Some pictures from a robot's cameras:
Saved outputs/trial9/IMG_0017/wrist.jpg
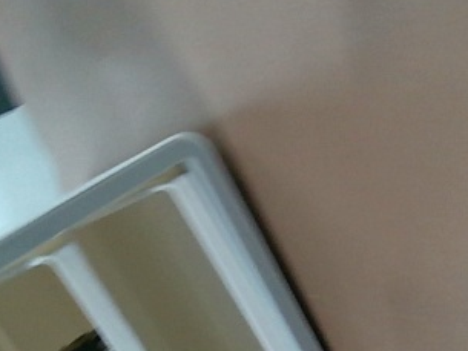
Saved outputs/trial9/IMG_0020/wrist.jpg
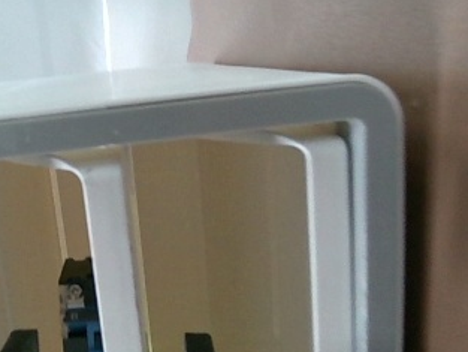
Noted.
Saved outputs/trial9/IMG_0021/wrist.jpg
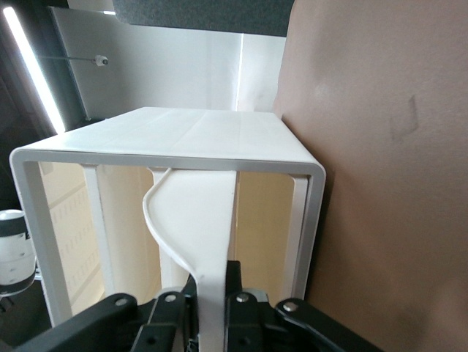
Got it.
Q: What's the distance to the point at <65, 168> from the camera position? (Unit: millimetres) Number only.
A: 324
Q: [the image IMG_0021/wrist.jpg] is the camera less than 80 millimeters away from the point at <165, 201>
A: no
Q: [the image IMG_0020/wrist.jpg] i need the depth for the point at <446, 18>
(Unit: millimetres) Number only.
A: 161
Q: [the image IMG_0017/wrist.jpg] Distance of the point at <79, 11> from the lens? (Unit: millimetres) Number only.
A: 386
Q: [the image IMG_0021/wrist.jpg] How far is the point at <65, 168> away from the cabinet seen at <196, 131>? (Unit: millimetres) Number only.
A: 159
